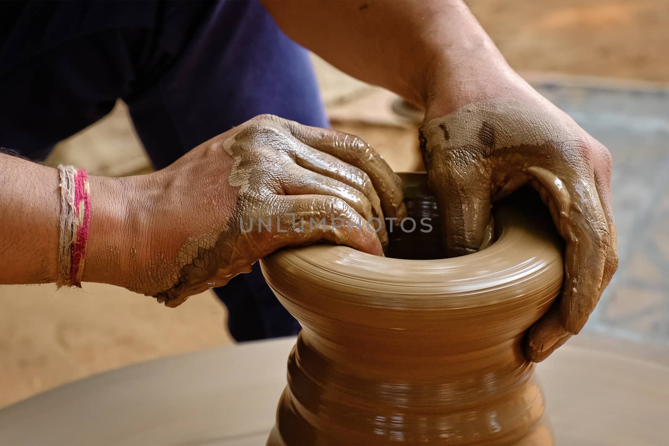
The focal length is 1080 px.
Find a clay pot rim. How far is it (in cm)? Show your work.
Location: (430, 280)
Edge pixels: (269, 283), (560, 261)
Apparent span = √((560 − 269)² + (283 − 261)²) = 292 px
Physical span ≈ 14.5 cm
Depth = focal length × physical span ÷ apparent span = 1080 × 14.5 ÷ 292 = 53.6 cm
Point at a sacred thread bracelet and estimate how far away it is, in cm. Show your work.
Location: (73, 225)
Edge pixels: (71, 285), (75, 169)
Apparent span = √((75 − 71)² + (285 − 169)²) = 116 px
Physical span ≈ 6.4 cm
Depth = focal length × physical span ÷ apparent span = 1080 × 6.4 ÷ 116 = 59.6 cm
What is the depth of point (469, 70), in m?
0.65
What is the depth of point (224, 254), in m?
0.58
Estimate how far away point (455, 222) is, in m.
0.62
